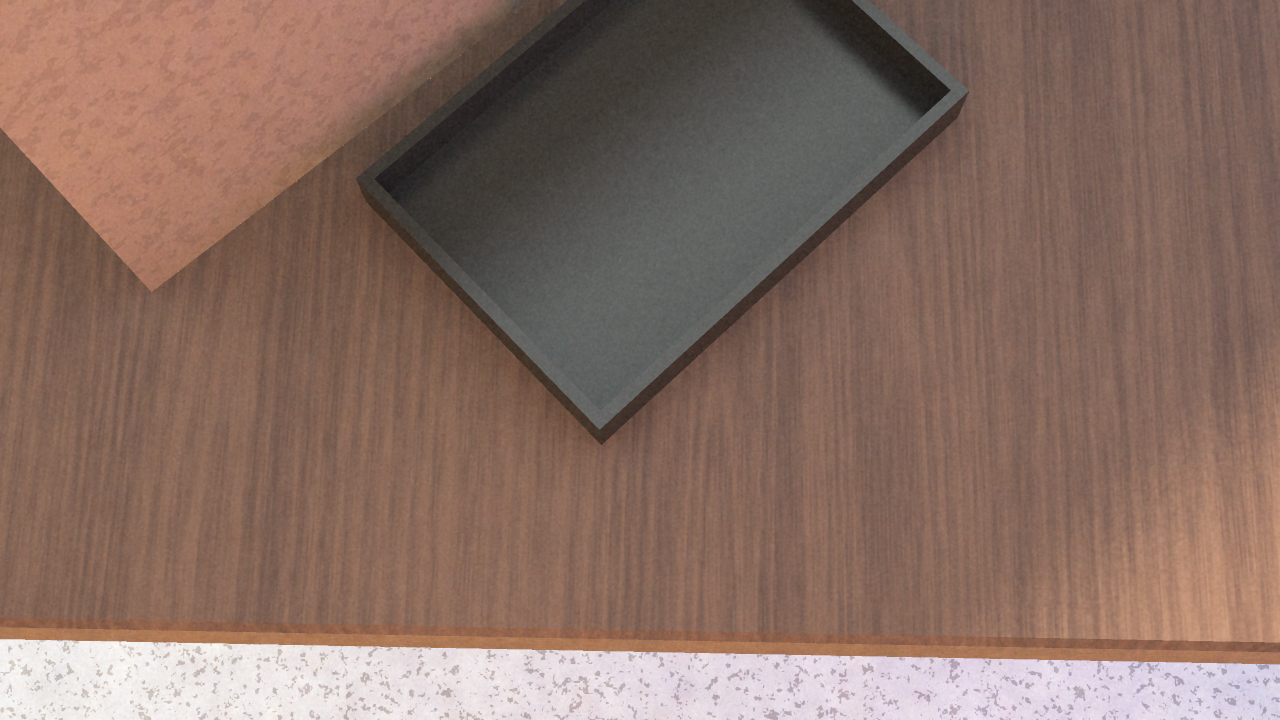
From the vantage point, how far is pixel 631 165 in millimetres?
394

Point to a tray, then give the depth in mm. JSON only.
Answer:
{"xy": [654, 176], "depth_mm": 393}

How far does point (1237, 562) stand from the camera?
36.9cm

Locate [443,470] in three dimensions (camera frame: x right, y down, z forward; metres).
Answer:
(-0.046, 0.026, 0.376)

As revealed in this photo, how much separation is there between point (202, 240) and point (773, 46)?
14.8 centimetres

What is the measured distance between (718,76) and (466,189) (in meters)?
0.069

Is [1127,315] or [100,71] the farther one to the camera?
[1127,315]

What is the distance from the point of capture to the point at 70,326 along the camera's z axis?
386 mm

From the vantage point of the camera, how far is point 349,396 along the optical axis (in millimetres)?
381

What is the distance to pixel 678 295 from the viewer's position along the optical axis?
0.384m

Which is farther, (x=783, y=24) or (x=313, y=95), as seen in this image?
(x=783, y=24)

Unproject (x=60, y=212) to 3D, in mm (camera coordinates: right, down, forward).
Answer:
(-142, -36, 394)

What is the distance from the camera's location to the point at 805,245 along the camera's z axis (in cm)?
37.9

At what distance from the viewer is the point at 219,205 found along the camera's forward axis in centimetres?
37.8

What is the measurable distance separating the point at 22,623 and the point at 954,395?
0.222m

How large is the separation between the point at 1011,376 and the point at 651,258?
90mm

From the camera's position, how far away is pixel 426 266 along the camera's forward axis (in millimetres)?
390

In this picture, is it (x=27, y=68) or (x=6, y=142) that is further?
(x=6, y=142)
